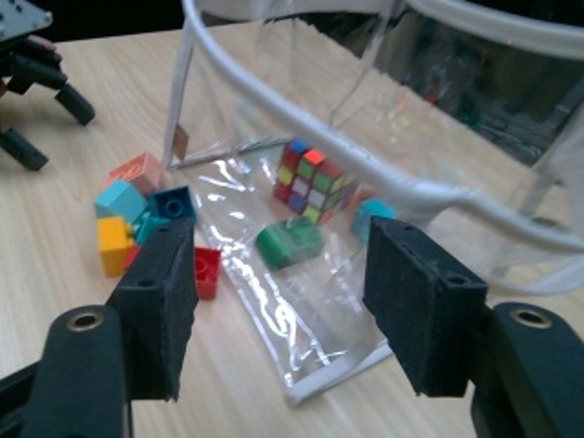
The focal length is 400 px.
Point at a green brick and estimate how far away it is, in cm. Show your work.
Location: (291, 241)
Opposite edges: (259, 252), (320, 231)
Apparent size = √((320 - 259)² + (252 - 231)²) = 65 px
True size ≈ 5.3 cm
Distance = focal length · true size / apparent size = 400 · 5.3 / 65 = 32.6 cm
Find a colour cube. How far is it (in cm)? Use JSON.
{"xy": [312, 179], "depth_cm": 33.1}
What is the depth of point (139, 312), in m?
0.070
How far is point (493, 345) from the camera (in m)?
0.065
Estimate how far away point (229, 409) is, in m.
0.240
